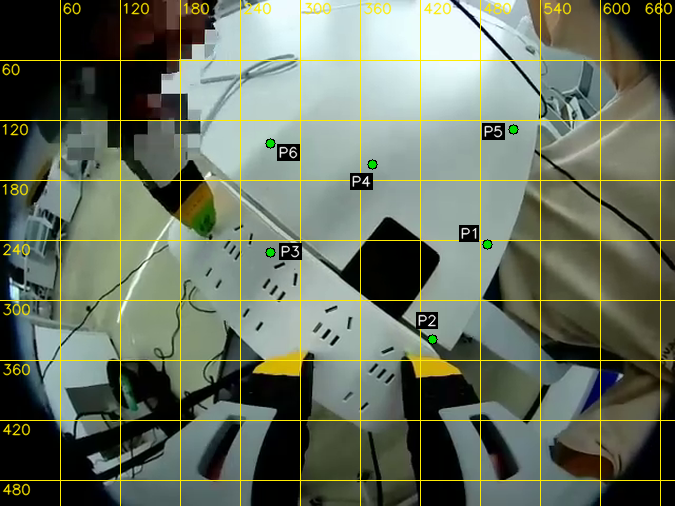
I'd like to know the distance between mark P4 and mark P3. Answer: 0.102 m.
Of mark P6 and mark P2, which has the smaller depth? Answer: Mark P2.
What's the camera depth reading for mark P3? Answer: 0.132 m.
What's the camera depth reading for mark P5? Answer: 0.194 m.
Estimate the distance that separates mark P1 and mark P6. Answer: 0.202 m.
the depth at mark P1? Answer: 0.154 m.
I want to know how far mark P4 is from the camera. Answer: 0.165 m.
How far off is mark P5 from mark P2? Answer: 0.271 m.
